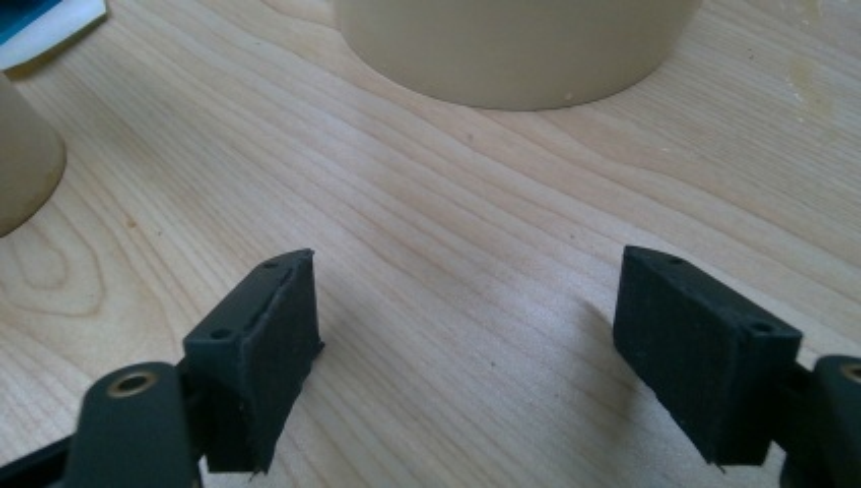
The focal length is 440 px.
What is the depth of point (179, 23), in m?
0.166
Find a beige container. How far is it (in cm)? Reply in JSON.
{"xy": [514, 55], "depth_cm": 12.6}
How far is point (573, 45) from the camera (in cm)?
12.4
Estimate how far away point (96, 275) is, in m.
0.113
